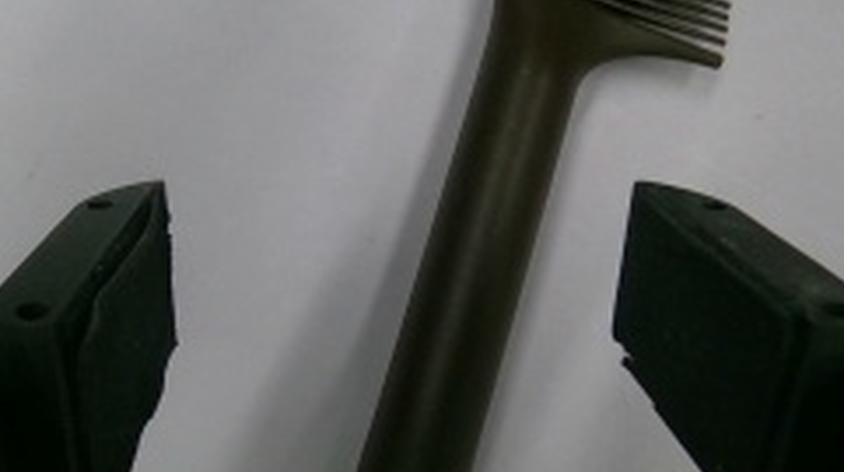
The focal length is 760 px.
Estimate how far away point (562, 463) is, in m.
0.15
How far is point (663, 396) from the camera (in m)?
0.10
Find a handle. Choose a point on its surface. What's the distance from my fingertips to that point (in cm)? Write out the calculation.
Where the fingertips would meet: at (418, 251), depth ≈ 11.2 cm
Handle: at (414, 470), depth ≈ 12.5 cm
Ahead = object depth - fingertip depth = 12.5 - 11.2 = 1.3 cm
Right of the fingertips ≈ 0.1 cm
Down from the fingertips ≈ 3.6 cm
Total distance = √(ahead² + right² + down²) = √(1.3² + 0.1² + 3.6²) = 3.8 cm
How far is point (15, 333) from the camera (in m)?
0.07
